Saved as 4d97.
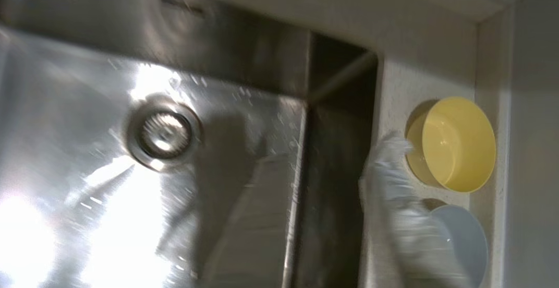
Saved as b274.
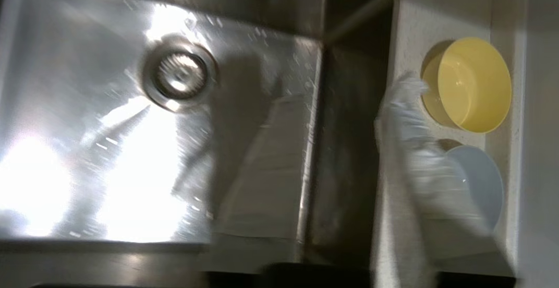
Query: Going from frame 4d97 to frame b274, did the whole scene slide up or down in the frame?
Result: up
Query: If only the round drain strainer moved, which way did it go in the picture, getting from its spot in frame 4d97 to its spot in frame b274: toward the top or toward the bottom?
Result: toward the top
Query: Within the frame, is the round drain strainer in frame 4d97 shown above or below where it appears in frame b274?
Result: below
